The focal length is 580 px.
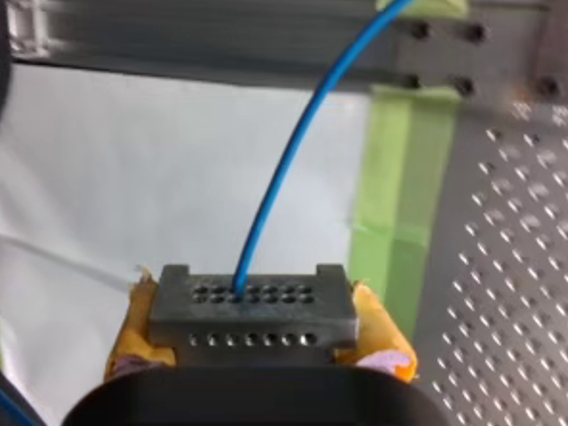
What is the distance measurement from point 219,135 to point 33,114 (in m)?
0.177

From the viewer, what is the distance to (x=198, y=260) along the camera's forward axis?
1.511 ft

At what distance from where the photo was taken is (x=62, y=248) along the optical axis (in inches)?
20.37

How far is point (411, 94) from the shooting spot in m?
0.354

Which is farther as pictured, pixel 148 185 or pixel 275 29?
pixel 148 185

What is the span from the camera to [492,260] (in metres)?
0.366

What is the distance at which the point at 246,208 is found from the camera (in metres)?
0.425

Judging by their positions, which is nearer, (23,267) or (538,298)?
(538,298)

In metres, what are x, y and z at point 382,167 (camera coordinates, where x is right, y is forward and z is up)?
(0.063, 0.374, 0.029)

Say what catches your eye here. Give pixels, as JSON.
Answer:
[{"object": "blue cable", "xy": [294, 144]}, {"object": "grey connector block", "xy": [252, 304]}]

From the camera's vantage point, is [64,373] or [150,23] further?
[64,373]

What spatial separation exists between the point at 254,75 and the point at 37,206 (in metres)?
0.250

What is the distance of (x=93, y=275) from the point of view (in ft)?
1.685

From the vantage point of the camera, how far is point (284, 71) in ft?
1.263

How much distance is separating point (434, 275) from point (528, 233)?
0.062 m

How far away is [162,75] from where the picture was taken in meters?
0.420

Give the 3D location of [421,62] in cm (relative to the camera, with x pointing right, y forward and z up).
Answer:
(7.9, 34.7, 8.8)

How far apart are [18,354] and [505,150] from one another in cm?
51.6
